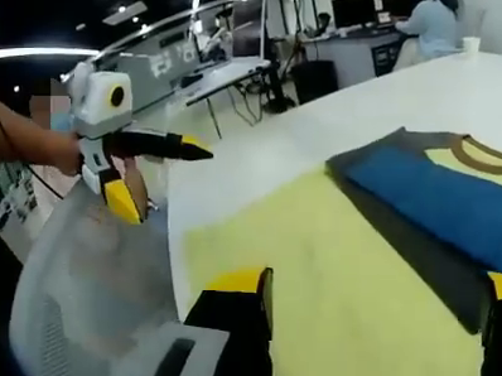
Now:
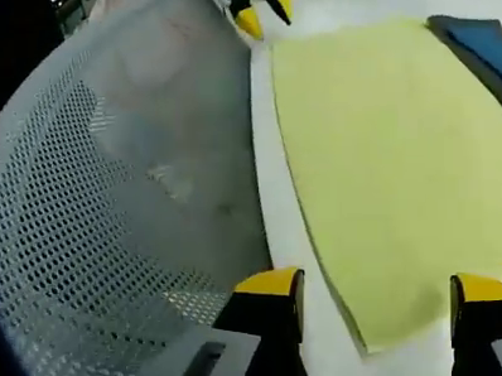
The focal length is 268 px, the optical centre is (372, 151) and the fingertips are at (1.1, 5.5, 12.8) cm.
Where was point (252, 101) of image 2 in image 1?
[177, 306]
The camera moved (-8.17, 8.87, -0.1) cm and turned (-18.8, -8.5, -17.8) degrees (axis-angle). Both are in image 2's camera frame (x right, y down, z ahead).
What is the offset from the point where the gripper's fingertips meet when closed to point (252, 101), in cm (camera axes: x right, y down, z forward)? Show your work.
Match in image 1: (177, 306)
Lens distortion: too large to triangulate
Depth by eye ≈ 24.9 cm
Right of the camera ≈ -12.1 cm
Down from the camera ≈ -5.1 cm
From the fingertips = (right, down, depth) − fingertips = (-12.1, -5.1, 24.9) − (1.1, 5.5, 12.8) = (-13.2, -10.6, 12.1) cm
Between the fingers? no
